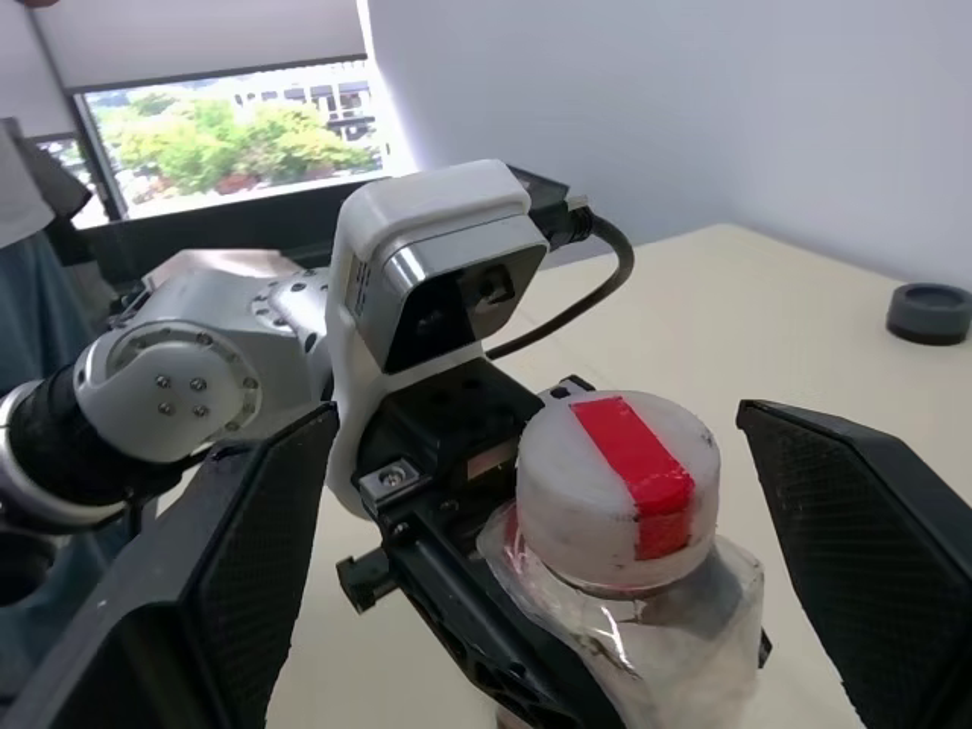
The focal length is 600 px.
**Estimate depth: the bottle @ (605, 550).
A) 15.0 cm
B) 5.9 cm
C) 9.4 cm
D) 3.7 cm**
C

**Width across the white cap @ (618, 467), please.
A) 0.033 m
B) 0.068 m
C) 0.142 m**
A

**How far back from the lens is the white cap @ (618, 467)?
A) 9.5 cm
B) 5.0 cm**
A

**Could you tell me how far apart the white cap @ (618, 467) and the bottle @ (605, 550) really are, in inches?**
0.5 in

